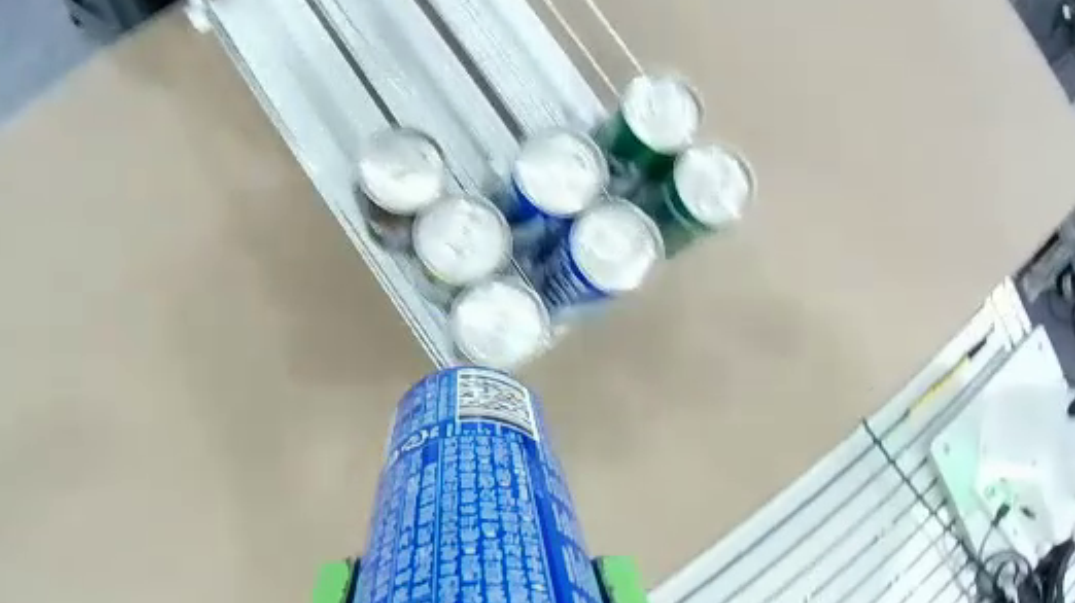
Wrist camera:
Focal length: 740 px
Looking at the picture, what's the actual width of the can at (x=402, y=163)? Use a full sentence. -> In reality, the can at (x=402, y=163) is 4.6 cm wide.
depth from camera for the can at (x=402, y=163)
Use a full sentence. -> The image puts the can at (x=402, y=163) at a depth of 40.6 cm.
